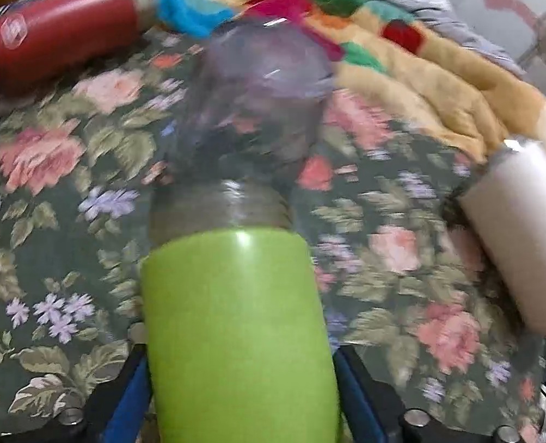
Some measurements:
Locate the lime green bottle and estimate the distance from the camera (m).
(245,406), 0.075 m
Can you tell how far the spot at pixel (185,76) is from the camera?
0.219 m
